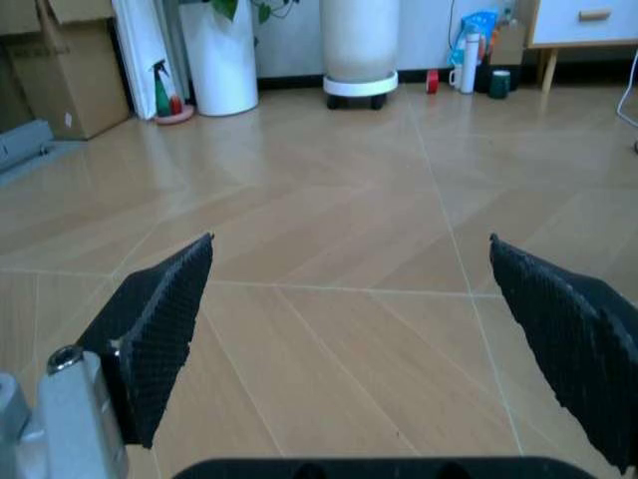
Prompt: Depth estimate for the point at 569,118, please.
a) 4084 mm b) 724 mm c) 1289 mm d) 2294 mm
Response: c

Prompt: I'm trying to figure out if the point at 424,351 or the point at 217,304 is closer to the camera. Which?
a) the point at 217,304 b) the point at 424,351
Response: b

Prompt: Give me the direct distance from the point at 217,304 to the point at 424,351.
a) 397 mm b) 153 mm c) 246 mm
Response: a

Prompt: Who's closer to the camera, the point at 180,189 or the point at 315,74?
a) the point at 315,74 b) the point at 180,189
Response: b

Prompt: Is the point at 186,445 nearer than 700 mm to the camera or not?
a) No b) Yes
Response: b

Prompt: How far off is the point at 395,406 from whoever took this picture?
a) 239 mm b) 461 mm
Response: b

